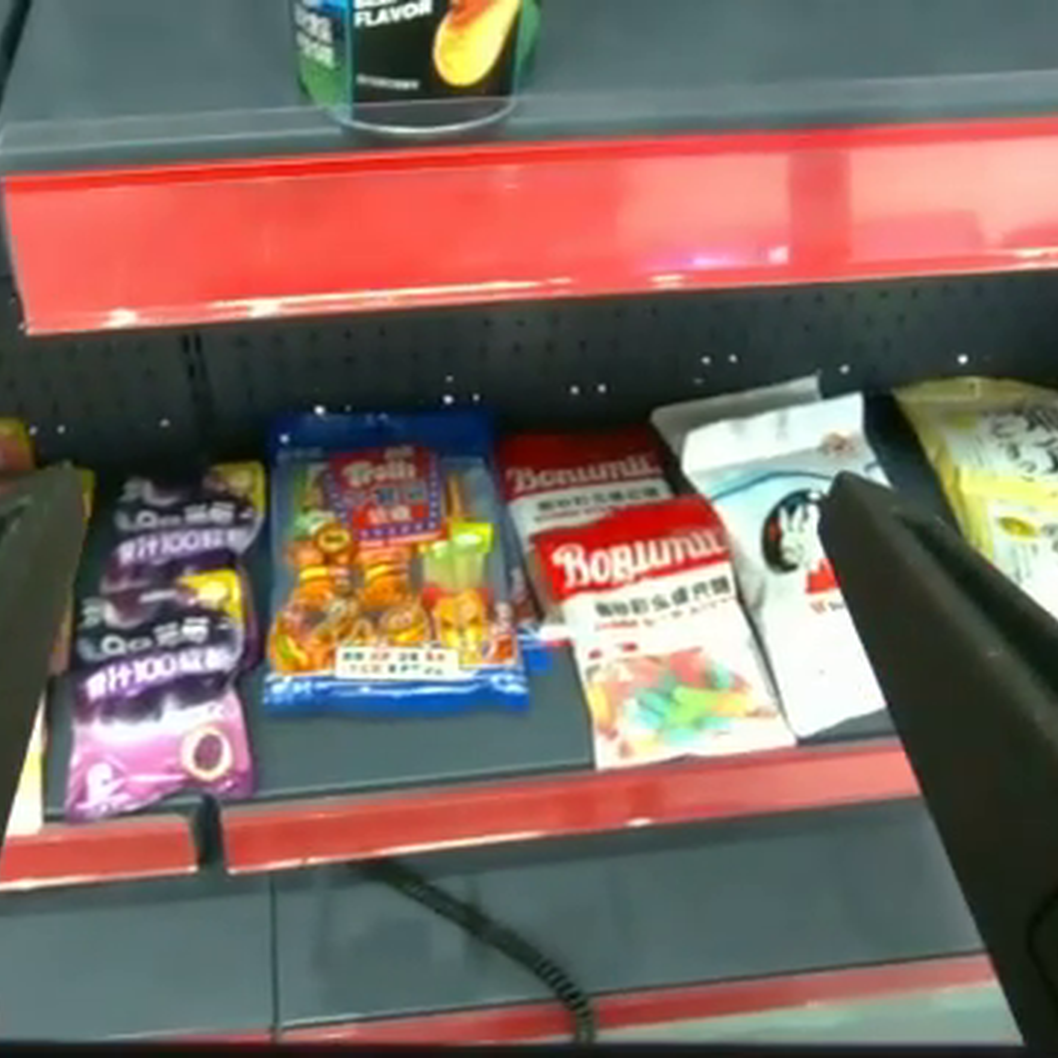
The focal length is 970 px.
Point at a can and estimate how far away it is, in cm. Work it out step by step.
Position in the image: (409, 63)
Edge pixels: (298, 69), (527, 69)
Size in pixels = 527 - 298 = 229 px
Real size ≈ 5.9 cm
Distance = focal length · real size / size in pixels = 970 · 5.9 / 229 = 25.0 cm
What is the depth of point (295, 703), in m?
0.590
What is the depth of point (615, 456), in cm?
72.5
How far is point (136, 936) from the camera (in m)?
0.903
